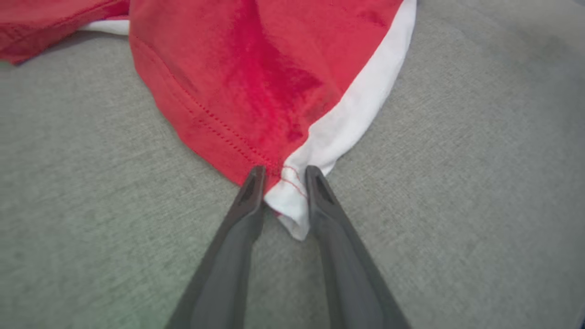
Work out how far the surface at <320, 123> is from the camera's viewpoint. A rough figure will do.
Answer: approximately 4 inches
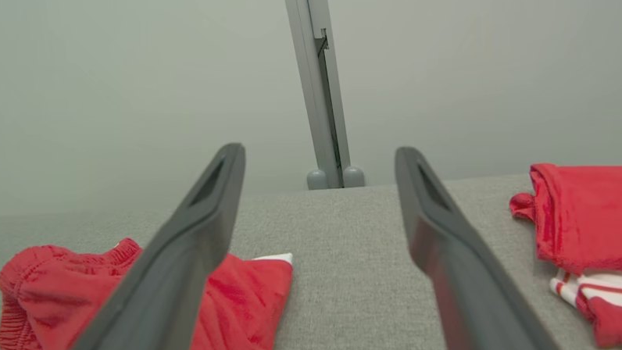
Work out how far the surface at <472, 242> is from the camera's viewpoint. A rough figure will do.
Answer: approximately 3 inches
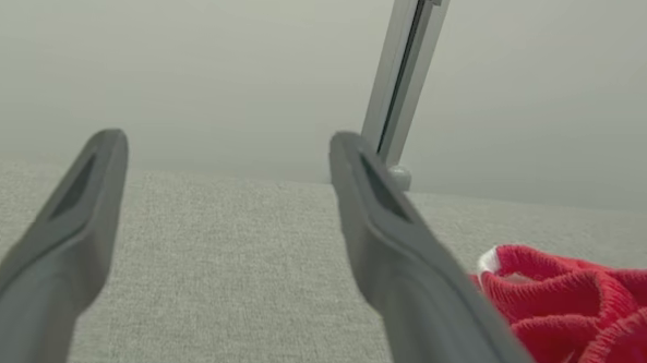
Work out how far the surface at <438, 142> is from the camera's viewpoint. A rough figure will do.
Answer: approximately 30 inches
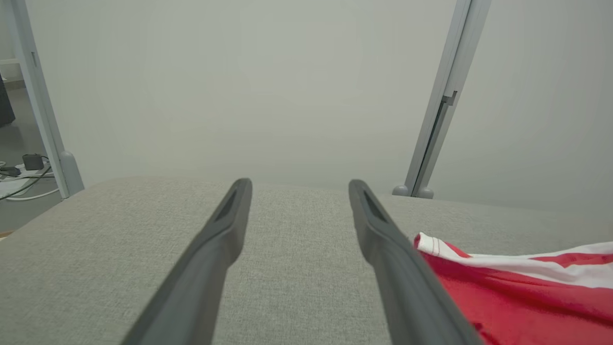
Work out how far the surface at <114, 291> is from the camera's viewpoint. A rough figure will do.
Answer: approximately 9 inches
